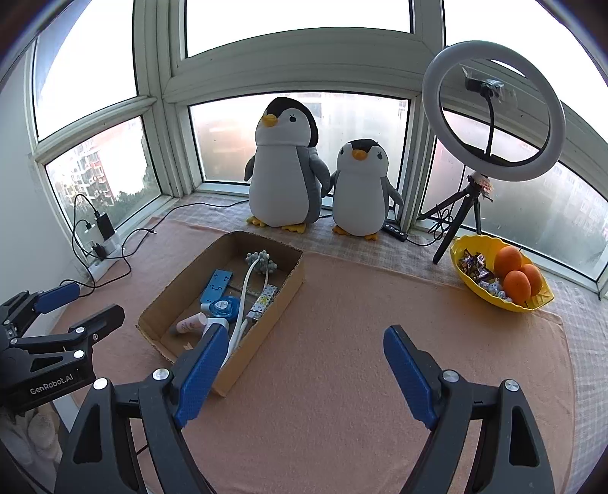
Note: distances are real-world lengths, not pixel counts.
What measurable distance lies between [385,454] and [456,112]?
617 mm

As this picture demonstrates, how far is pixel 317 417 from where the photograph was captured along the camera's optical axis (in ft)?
0.84

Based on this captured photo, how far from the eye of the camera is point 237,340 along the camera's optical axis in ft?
1.03

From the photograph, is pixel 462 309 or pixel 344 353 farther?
pixel 462 309

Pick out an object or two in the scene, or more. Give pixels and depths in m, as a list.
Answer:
- bare mat (361, 323): 0.363 m

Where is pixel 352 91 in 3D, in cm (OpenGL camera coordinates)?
(10.2, 37.7, -40.2)

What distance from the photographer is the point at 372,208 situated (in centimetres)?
46.8

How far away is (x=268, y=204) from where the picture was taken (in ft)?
1.72

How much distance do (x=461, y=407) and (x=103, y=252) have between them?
0.71m

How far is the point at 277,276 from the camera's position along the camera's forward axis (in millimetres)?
434

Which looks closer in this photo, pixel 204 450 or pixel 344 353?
pixel 204 450

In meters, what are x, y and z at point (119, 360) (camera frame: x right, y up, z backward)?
(-0.330, -0.170, -0.296)

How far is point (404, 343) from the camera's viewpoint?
9.2cm

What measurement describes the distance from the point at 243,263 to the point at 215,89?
1.523ft

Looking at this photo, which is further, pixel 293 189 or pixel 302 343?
pixel 293 189

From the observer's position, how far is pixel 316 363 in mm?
316

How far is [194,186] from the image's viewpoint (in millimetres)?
727

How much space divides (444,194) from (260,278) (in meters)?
0.47
